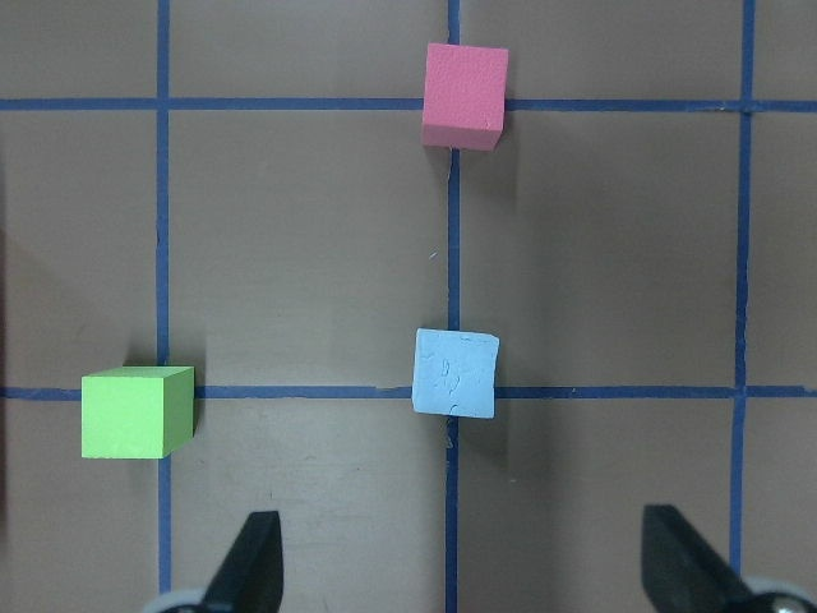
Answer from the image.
the block at pixel (464, 101) physical width:
57 mm.
distance camera to the block at pixel (464, 101):
429 mm.
